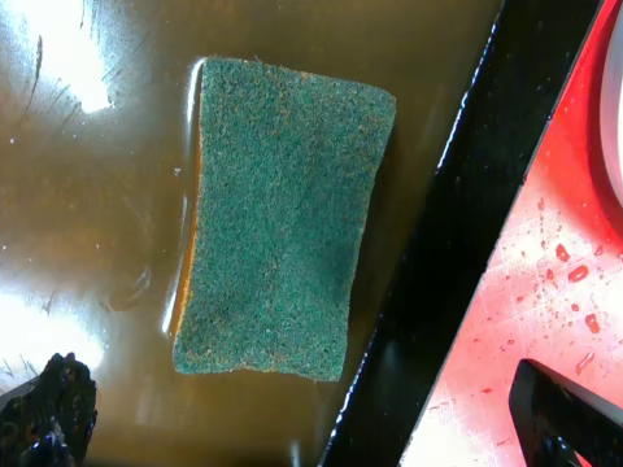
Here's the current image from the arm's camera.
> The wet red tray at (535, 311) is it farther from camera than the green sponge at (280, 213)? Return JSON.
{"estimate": true}
